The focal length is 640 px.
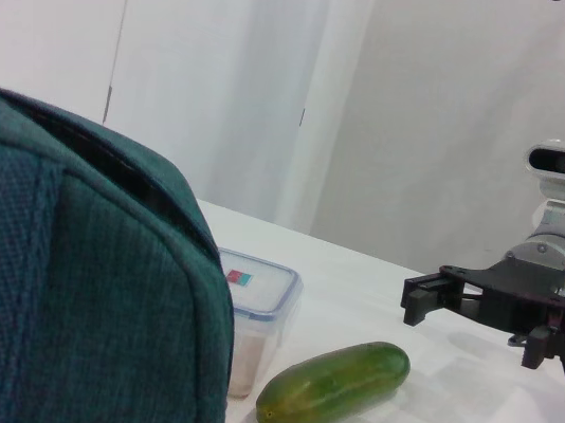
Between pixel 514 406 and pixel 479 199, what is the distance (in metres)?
1.053

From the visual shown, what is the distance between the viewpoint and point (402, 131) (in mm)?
1564

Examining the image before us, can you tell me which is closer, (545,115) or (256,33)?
(256,33)

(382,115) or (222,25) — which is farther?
(382,115)

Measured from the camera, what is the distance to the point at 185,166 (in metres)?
0.962

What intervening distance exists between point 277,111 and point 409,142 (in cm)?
48.1

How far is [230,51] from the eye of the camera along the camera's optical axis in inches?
37.88

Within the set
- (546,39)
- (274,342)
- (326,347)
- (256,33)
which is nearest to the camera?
(274,342)

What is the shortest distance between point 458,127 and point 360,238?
360mm

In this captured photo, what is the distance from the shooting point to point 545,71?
1.499 metres

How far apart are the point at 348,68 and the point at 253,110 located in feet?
1.566

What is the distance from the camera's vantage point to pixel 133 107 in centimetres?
79.6

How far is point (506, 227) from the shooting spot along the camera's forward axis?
1.558 m

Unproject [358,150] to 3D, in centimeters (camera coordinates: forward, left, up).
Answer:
(158.9, -18.7, 15.1)

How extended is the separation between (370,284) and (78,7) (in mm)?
454

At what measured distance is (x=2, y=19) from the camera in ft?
1.877

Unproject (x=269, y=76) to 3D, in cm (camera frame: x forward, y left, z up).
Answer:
(111.7, 2.3, 23.4)

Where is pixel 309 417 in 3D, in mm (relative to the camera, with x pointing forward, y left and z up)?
(413, -17, -131)

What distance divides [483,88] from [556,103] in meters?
0.168

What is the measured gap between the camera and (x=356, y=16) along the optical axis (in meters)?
1.438

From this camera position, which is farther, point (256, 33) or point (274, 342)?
point (256, 33)

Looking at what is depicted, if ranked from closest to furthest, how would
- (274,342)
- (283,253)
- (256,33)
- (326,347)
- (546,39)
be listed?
(274,342) < (326,347) < (283,253) < (256,33) < (546,39)

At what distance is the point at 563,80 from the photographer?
1.496 m
